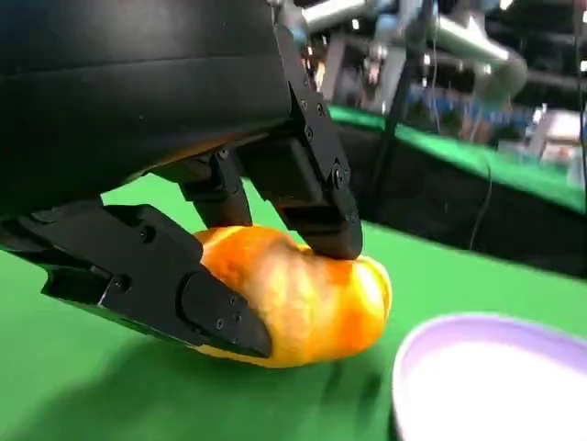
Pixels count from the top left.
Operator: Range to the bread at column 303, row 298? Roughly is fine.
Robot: 0.13 m
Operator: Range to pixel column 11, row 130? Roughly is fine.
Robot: 0.05 m
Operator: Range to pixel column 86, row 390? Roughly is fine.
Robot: 0.14 m
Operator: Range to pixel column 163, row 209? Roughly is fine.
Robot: 0.35 m
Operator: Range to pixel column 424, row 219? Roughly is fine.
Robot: 0.80 m
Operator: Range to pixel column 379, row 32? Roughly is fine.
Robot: 1.39 m
